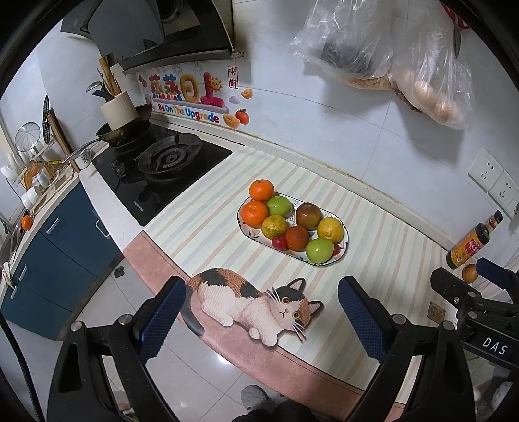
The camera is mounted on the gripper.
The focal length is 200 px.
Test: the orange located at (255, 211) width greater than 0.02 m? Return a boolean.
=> true
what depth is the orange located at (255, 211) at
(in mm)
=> about 456 mm
